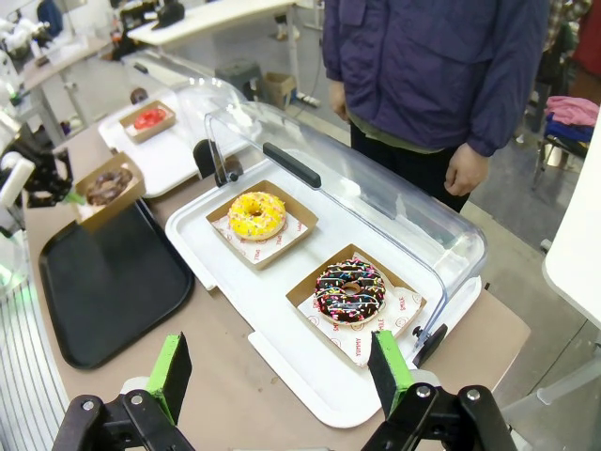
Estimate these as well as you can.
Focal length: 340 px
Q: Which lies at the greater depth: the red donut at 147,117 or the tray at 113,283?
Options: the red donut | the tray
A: the red donut
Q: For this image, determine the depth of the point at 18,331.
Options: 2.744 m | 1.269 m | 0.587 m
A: 0.587 m
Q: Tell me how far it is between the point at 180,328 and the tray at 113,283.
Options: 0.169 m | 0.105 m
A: 0.169 m
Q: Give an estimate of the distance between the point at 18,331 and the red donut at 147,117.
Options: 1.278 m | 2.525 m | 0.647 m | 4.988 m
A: 0.647 m
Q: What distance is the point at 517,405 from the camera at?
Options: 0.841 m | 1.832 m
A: 0.841 m
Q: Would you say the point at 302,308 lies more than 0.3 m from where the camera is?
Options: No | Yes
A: Yes
